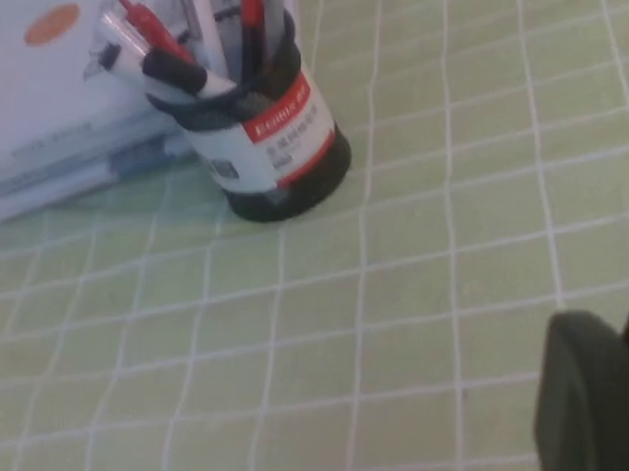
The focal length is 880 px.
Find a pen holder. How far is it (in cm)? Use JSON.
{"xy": [269, 140], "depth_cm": 47.6}
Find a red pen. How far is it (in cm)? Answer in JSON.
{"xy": [140, 13], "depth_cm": 46.5}
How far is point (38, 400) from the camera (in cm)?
49.8
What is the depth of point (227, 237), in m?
0.526
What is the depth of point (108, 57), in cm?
44.7
